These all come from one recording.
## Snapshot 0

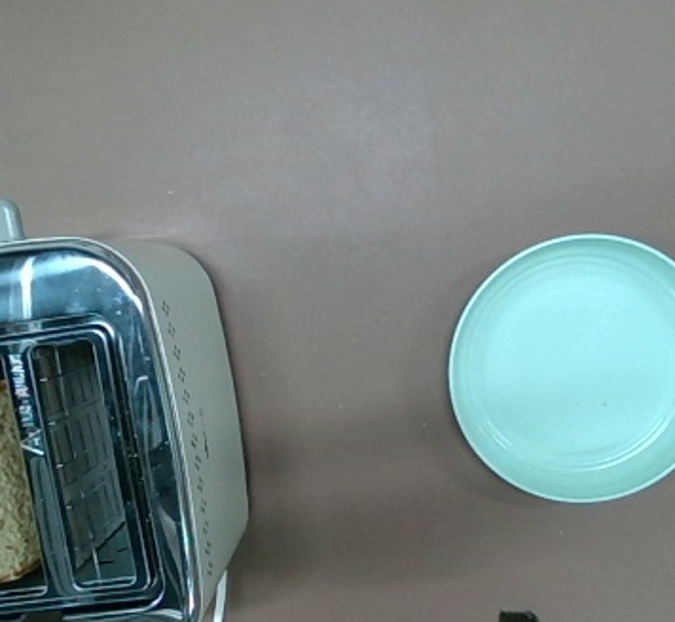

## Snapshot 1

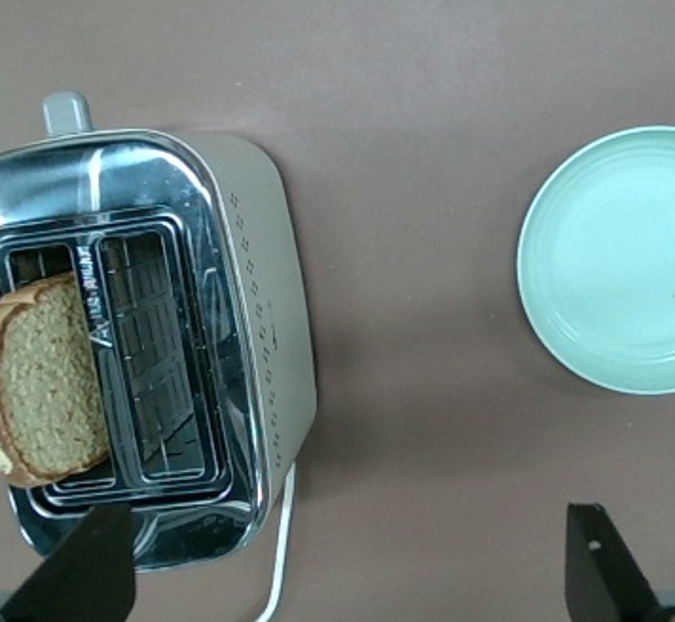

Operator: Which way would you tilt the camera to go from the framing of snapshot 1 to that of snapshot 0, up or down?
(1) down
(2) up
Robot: (2)
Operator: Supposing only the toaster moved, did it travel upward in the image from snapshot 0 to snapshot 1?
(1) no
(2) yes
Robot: (2)
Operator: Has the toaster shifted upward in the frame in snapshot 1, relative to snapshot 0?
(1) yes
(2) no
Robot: (1)
